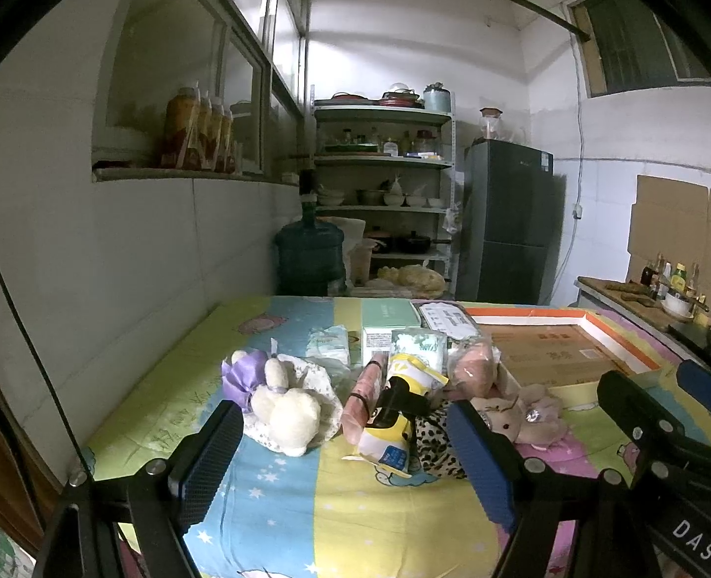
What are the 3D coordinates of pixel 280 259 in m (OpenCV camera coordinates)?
(-0.284, -0.115, 1.133)

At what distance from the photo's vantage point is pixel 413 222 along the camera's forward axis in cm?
230.8

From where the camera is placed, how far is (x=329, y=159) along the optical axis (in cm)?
194.0

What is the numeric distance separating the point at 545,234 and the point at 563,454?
2.188 metres

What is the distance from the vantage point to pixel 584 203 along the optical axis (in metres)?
1.640

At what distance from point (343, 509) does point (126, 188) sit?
42.2 cm

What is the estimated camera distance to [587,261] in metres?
1.654

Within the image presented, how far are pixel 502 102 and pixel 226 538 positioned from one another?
10.001 ft

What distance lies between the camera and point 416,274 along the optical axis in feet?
4.715

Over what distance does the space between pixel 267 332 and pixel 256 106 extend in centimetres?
109.7

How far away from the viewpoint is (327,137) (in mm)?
2159

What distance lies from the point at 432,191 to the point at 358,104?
88.9 cm

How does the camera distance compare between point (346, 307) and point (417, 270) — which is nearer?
point (346, 307)

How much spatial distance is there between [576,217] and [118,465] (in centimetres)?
249.6

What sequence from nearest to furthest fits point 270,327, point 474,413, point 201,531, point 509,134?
point 474,413 < point 201,531 < point 270,327 < point 509,134

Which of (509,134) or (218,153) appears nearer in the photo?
(218,153)

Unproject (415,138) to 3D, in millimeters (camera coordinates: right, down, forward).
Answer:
(477, -1196, 2158)

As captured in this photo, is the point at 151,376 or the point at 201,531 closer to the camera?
the point at 201,531

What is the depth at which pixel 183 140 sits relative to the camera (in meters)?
0.415

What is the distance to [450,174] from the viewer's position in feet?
6.479

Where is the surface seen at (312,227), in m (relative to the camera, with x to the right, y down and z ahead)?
(-0.157, -0.231, 1.110)

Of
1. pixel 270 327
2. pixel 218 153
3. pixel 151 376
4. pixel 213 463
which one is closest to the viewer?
pixel 213 463

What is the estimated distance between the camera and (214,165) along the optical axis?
54.5cm
